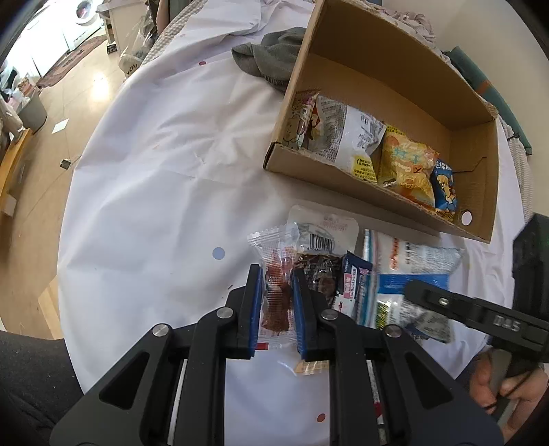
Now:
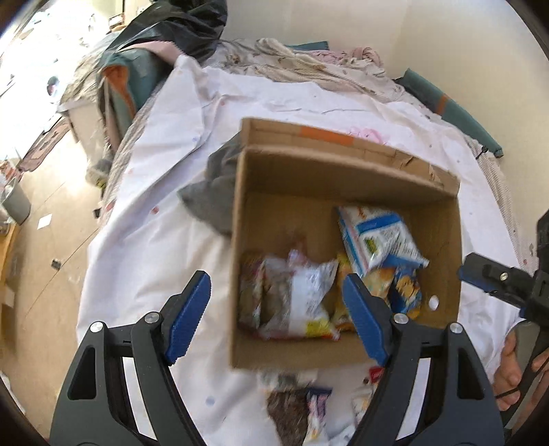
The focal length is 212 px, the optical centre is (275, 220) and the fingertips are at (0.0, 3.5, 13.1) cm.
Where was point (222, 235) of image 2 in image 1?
[273, 86]
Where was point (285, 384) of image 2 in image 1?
[318, 247]
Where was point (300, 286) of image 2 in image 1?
[353, 120]
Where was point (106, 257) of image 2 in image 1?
[138, 89]
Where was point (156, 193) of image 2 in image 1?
[204, 54]
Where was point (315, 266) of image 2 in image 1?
[367, 113]
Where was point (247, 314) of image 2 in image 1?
[289, 140]
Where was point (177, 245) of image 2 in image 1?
[222, 86]
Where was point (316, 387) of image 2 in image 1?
[355, 260]
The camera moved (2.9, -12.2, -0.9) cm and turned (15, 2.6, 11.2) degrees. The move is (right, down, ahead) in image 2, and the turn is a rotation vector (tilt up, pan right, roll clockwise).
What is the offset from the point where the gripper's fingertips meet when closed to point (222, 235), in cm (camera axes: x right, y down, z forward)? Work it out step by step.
In image 1: (273, 86)
Lens distortion: too large to triangulate
Estimated depth ≈ 27.9 cm
Right of the camera ≈ -7.2 cm
Down from the camera ≈ 2.1 cm
From the fingertips = (right, down, depth) − fingertips = (-7.2, 2.1, 27.9) − (0.0, 3.5, 13.1) = (-7.2, -1.4, 14.8) cm
Is that point where the fingertips would close? no
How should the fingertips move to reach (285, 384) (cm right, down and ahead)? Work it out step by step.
In image 1: (318, 247)
Lens distortion: too large to triangulate
Estimated depth ≈ 18.7 cm
Right of the camera ≈ 1.1 cm
Down from the camera ≈ 18.7 cm
From the fingertips = (right, down, depth) − fingertips = (1.1, 18.7, 18.7) − (0.0, 3.5, 13.1) = (1.1, 15.2, 5.6) cm
Is that point where the fingertips would close? no
